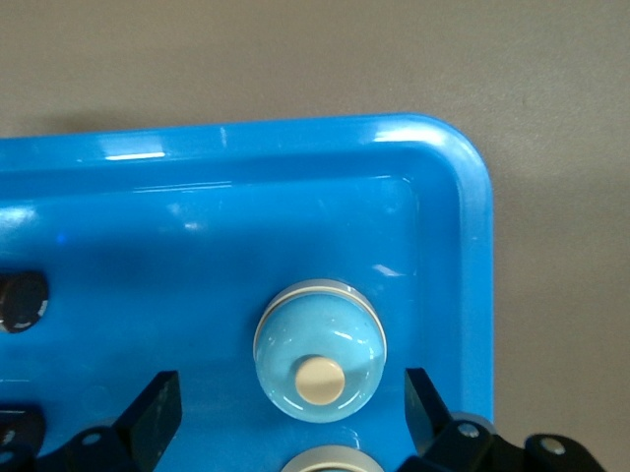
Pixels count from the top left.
(1) Can the hand, opened 4 cm, get around the light blue bell at 320,365? (yes/no)
Solution: no
(2) Estimate the distance from the camera to the light blue bell at 320,365.
Solution: Somewhere near 15.5 cm.
